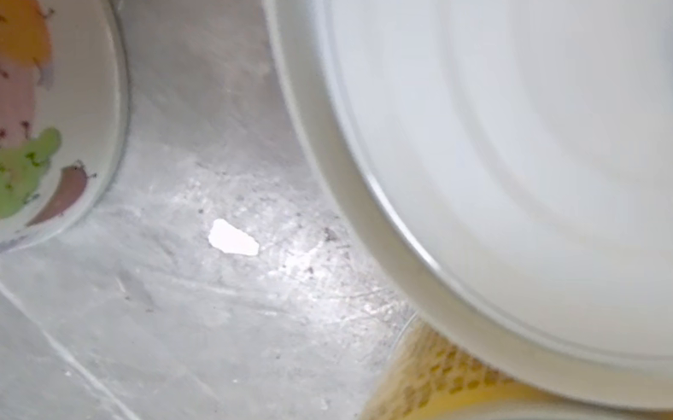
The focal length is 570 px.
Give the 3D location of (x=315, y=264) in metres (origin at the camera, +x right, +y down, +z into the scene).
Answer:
(-0.003, 0.011, 0.133)

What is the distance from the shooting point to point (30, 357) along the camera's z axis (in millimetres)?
161

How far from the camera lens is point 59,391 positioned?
0.528 ft

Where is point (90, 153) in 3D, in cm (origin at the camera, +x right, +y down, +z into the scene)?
(-4.3, -0.9, 13.3)

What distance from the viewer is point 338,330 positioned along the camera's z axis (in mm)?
134

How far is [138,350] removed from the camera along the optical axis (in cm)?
15.2

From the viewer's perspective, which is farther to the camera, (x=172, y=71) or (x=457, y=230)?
(x=172, y=71)

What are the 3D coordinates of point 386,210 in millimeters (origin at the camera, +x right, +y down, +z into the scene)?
(6, 0, 63)

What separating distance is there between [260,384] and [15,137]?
0.209 feet

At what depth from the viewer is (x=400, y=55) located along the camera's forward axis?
59 mm

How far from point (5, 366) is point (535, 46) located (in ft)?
0.50

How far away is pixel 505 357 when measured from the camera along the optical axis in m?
0.06

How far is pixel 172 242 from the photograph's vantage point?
14.2cm

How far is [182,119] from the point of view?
136 mm

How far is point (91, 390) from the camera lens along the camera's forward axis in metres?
0.16

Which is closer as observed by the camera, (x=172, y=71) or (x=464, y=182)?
(x=464, y=182)

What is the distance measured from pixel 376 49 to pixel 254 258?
84mm

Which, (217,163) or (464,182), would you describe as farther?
(217,163)

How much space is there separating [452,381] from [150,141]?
0.09 m
